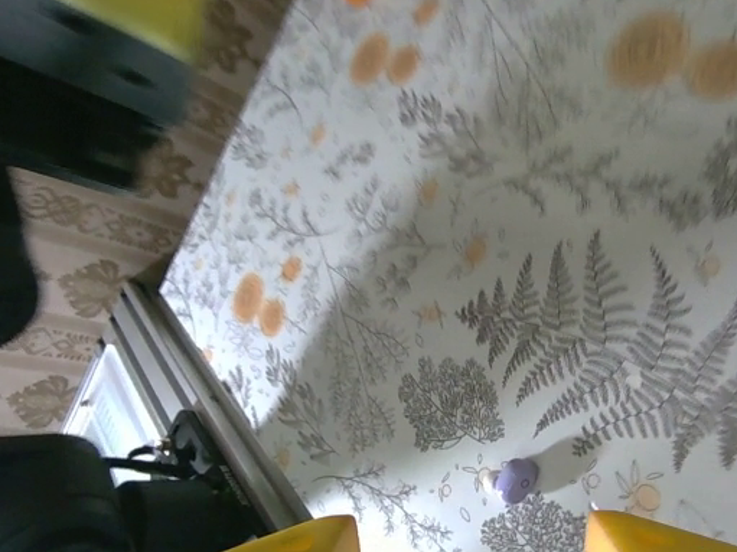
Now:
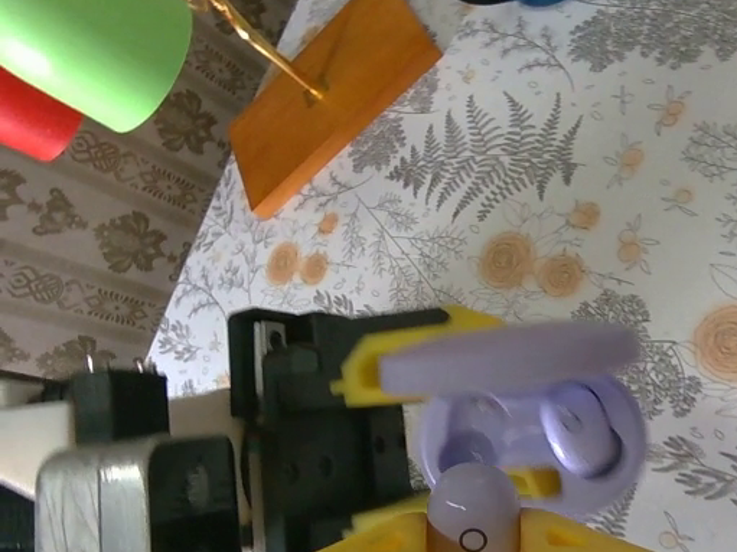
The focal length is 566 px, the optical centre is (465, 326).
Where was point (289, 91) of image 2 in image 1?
out of view
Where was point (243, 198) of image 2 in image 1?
out of view
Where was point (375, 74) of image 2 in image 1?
out of view
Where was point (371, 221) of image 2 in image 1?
[478, 5]
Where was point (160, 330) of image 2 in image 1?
[235, 135]
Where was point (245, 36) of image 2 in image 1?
out of view
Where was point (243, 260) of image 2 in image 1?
[326, 56]
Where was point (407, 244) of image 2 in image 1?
[518, 32]
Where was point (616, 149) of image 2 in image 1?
out of view
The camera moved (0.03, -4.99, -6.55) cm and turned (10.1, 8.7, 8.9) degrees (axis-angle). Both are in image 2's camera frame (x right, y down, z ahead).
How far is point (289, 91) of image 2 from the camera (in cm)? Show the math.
In image 1: out of view, so can't triangulate
Estimated depth ~ 51.1 cm
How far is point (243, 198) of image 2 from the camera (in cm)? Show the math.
In image 1: out of view, so can't triangulate
Estimated depth ~ 53.8 cm
